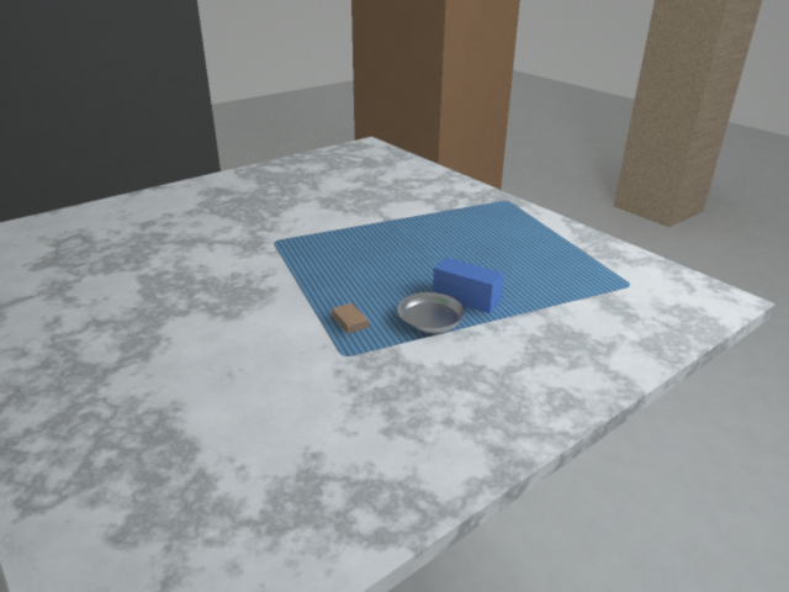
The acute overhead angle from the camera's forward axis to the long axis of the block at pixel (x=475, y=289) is 60°.
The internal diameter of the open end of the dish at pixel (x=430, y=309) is 9 cm.
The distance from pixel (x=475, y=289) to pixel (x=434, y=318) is 8 cm.
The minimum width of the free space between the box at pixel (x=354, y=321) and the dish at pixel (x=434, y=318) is 4 cm.
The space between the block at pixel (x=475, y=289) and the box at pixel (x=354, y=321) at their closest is 13 cm.
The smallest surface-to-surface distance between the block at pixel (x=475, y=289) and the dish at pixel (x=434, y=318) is 1 cm.
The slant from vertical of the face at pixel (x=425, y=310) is 90°.
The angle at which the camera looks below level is 31°.
